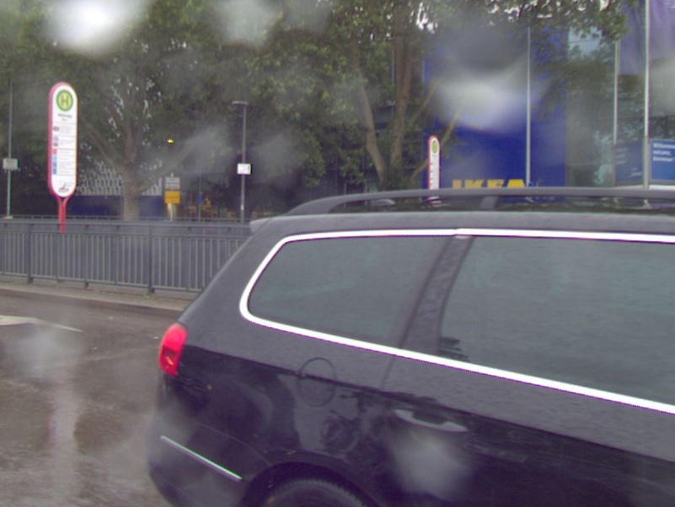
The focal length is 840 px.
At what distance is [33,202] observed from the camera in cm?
7032

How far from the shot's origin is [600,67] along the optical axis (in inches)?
1519

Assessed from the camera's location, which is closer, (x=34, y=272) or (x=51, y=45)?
(x=34, y=272)

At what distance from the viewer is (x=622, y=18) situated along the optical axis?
93.3 ft

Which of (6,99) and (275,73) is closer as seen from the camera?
(275,73)

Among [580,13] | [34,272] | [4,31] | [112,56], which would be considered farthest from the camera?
[112,56]

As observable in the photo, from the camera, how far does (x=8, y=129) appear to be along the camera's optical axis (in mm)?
51536

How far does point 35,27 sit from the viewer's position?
40006mm

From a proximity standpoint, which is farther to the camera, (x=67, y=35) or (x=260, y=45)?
(x=67, y=35)

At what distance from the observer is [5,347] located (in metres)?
13.2

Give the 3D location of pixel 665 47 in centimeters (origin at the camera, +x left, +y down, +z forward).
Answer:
(-1147, -712, 3087)

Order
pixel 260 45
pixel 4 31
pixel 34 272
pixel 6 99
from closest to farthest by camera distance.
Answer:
1. pixel 34 272
2. pixel 260 45
3. pixel 4 31
4. pixel 6 99

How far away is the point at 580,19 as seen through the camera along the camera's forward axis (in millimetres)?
28441

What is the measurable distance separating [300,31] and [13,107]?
29298 millimetres

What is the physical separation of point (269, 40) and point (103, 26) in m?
10.5

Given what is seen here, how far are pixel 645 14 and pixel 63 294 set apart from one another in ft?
85.5

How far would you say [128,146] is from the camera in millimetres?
47845

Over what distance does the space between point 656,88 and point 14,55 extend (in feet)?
99.0

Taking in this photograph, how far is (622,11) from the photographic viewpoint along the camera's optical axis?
34280 mm

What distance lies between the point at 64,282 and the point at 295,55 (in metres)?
21.2

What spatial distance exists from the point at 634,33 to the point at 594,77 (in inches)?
118

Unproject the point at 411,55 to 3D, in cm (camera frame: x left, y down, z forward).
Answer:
(-313, -837, 3656)

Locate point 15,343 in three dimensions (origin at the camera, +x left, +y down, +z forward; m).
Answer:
(5.20, 1.42, 13.18)
